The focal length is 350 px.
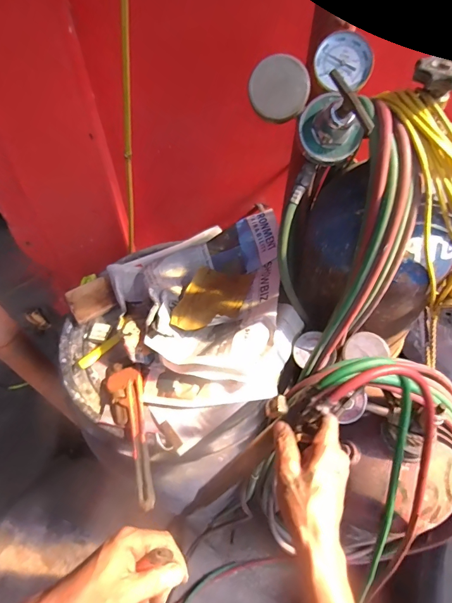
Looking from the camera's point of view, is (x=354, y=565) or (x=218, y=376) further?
(x=354, y=565)

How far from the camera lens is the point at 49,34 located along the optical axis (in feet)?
1.825

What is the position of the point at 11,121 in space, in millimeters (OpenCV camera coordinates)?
(-375, -315, 617)

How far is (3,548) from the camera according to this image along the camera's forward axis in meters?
1.288

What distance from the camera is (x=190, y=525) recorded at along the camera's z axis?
1175mm

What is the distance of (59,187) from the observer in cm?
72.5

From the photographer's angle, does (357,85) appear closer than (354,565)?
Yes

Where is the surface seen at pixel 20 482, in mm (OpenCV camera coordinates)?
(-858, 757, 1474)

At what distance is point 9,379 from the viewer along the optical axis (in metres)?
1.660

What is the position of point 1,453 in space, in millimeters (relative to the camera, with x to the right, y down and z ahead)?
(-973, 660, 1531)

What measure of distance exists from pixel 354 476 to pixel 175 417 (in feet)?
0.994

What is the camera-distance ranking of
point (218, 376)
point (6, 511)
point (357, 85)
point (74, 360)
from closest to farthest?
point (357, 85), point (218, 376), point (74, 360), point (6, 511)

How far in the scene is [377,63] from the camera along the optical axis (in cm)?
75.5

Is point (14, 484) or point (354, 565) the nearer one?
point (354, 565)

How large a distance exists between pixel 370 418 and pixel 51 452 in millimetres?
1414

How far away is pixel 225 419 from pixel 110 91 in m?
0.646

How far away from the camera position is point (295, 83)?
40.4 cm

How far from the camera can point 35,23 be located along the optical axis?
1.781 feet

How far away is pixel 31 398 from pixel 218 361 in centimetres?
145.9

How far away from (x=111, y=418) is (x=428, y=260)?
506 millimetres

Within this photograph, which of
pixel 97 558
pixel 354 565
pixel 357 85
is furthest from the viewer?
pixel 354 565

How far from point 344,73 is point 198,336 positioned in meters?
0.415

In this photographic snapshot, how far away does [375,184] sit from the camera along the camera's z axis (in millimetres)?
398
